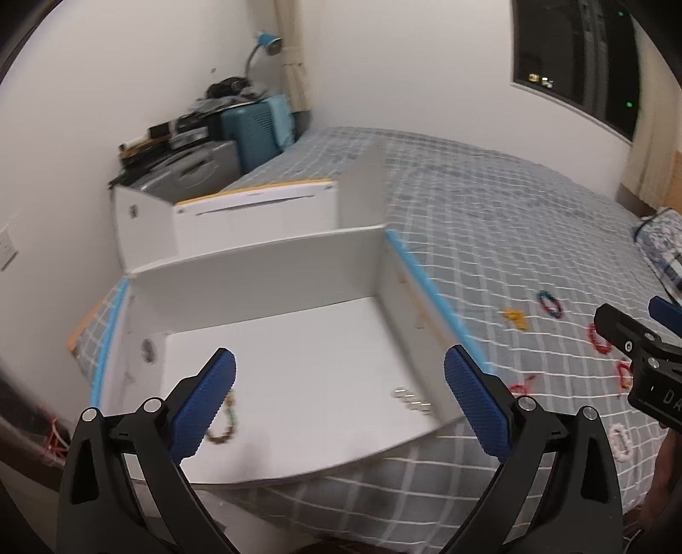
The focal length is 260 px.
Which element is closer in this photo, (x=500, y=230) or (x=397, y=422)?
(x=397, y=422)

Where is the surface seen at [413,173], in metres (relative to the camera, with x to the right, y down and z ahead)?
(0.258, -0.373, 0.838)

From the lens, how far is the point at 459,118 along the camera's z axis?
93.2 centimetres

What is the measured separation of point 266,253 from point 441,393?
25.0 centimetres

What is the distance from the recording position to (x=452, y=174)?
84.2 centimetres

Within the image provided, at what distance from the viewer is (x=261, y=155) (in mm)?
949

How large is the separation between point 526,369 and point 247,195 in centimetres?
57.0

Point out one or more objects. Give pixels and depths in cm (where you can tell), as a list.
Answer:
- little clear beads (411, 402)
- white box (273, 263): 30.5 cm
- brown bead bracelet (224, 422)

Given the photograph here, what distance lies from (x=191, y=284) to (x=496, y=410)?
1.057 feet

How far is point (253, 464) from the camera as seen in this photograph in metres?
0.214

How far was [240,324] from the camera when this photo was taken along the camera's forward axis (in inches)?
13.69

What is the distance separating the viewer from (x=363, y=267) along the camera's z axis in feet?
1.149

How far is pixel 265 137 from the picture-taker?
936mm

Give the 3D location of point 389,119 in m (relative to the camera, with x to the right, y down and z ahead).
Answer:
(0.235, -0.756, 1.050)

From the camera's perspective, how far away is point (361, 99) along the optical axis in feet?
3.361

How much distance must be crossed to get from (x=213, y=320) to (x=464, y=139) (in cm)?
122.2

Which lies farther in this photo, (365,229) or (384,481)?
(365,229)

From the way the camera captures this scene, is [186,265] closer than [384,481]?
No
